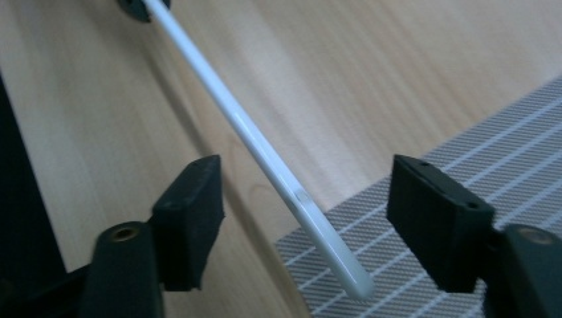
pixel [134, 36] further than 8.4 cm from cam Yep.
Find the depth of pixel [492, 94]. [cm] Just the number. 17.7
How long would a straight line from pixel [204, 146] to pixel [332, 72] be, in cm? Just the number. 8.9
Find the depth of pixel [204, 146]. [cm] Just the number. 15.9
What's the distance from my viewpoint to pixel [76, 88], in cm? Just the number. 16.6
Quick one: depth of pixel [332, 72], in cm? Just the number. 17.7
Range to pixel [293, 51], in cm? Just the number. 18.1
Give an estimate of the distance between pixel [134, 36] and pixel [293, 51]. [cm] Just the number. 10.0
